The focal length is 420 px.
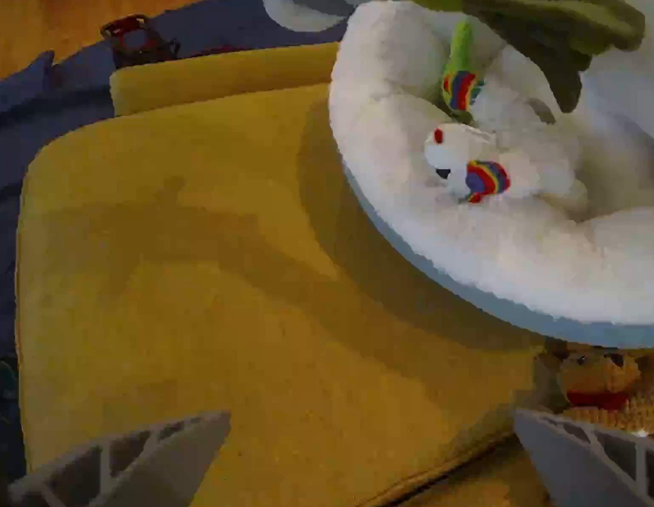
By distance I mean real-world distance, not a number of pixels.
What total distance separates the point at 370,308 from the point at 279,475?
17.0 centimetres

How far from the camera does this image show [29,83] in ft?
5.503

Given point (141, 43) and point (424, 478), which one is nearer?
point (424, 478)

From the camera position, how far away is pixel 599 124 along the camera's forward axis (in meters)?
0.391

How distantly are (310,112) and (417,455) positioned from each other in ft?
1.508

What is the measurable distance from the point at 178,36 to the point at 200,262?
197.9 centimetres

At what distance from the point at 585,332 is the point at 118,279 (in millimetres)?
416

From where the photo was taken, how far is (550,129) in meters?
0.312

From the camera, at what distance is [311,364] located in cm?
36.0

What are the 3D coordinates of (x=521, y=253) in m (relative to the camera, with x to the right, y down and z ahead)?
(0.138, -0.002, 0.283)

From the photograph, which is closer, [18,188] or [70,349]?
[70,349]

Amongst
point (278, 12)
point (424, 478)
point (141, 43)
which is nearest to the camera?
point (278, 12)

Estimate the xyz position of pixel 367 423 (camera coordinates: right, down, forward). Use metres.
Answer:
(0.032, 0.144, 0.337)

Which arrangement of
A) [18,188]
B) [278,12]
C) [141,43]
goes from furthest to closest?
[141,43]
[18,188]
[278,12]

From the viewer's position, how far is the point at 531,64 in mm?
468

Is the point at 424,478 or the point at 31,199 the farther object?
the point at 31,199

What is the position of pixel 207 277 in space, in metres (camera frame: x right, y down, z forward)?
(-0.117, 0.022, 0.408)

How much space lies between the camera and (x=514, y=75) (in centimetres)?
48.3

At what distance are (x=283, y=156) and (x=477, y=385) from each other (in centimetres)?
34.7

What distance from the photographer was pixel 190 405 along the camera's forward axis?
0.334m

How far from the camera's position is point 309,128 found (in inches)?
22.03

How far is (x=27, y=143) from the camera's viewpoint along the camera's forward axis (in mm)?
1519

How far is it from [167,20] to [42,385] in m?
2.243
